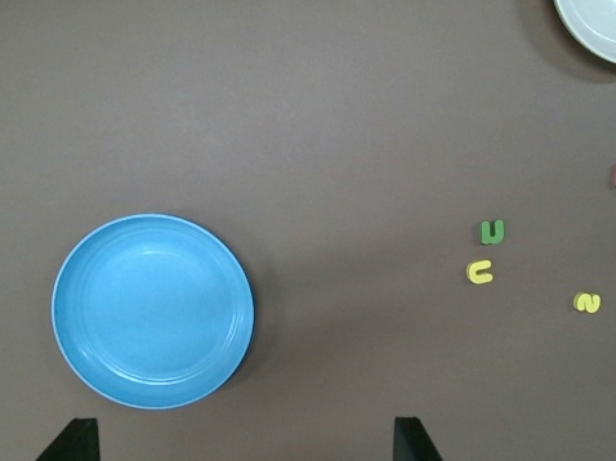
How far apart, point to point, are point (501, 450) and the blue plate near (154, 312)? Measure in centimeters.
41 centimeters.
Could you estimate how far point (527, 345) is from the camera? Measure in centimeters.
55 centimeters.
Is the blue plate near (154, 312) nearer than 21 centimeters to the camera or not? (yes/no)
No.
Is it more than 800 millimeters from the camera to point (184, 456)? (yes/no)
No.
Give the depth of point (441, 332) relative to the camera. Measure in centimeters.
54 centimeters.
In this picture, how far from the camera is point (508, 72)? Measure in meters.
0.51 meters.
